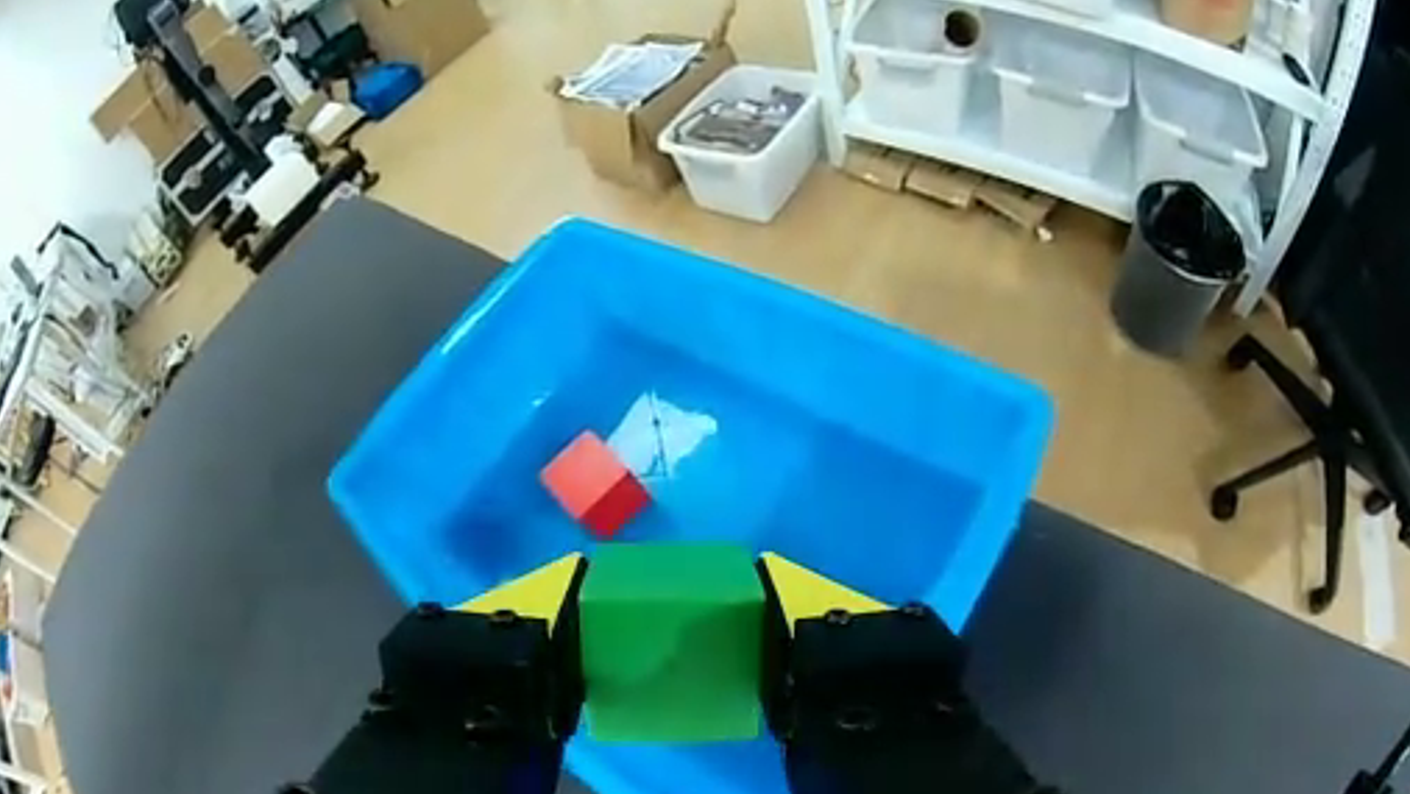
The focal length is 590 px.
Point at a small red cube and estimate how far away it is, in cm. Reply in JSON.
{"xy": [592, 480], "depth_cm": 22.6}
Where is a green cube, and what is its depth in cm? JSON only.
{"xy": [670, 611], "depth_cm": 9.5}
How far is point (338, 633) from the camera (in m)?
0.24
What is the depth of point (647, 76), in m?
1.38
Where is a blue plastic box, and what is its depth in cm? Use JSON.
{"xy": [789, 424], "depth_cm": 25.2}
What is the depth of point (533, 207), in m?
1.61
